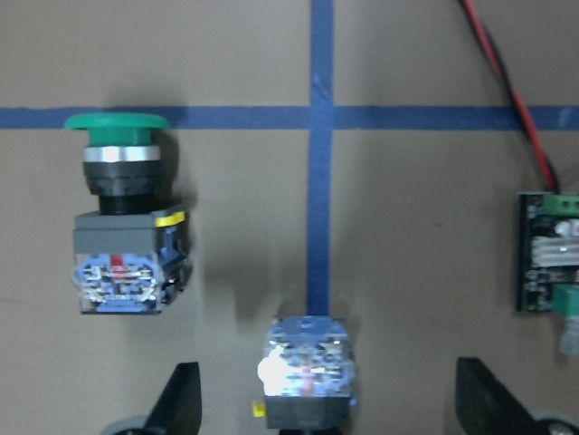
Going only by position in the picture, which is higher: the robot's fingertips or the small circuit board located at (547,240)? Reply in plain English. The small circuit board located at (547,240) is higher in the picture.
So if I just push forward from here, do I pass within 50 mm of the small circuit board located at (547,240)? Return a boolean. False
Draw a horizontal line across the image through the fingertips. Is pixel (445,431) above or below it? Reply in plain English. Pixel (445,431) appears below the fingertips in the image.
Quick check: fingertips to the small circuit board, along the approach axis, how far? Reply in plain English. Approximately 11 mm.
